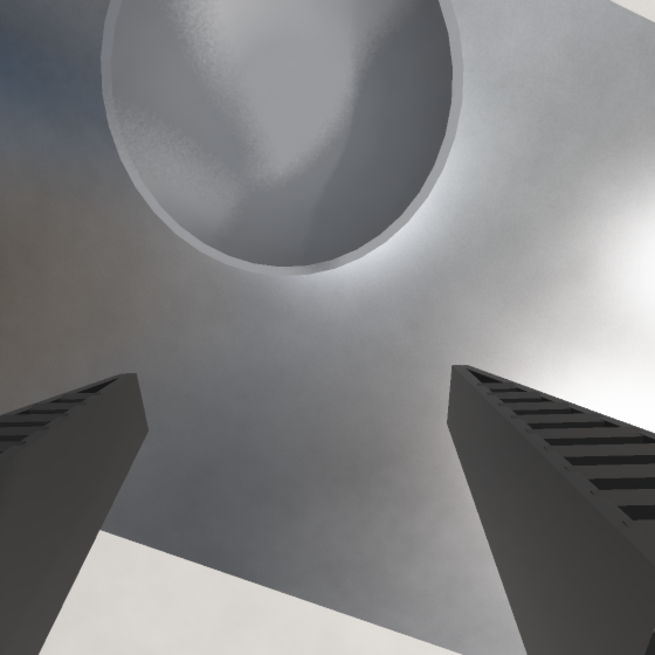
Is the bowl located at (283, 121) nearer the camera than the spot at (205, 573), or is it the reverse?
the bowl located at (283, 121)
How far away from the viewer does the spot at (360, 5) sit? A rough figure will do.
around 13 cm
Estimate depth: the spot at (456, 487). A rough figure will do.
around 19 cm
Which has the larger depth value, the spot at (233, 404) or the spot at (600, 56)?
the spot at (233, 404)
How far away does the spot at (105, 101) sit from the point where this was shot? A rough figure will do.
around 12 cm
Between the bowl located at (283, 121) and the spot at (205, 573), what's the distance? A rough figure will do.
around 22 cm
